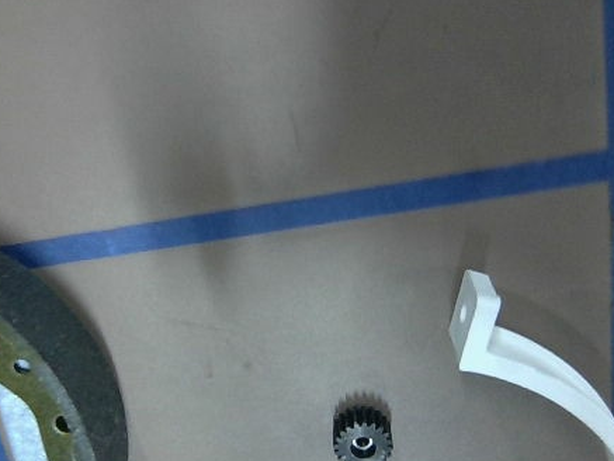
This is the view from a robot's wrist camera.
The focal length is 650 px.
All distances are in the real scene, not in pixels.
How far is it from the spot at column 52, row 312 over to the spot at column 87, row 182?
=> 4.7cm
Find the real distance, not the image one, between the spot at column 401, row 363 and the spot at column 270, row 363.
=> 4.7cm
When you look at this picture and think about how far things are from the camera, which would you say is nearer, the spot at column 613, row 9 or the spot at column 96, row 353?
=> The spot at column 613, row 9
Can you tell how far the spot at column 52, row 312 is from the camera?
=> 22.1cm
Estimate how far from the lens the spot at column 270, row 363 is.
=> 23.6cm
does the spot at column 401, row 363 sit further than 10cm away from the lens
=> Yes
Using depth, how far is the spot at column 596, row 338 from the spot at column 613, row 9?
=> 10.7cm
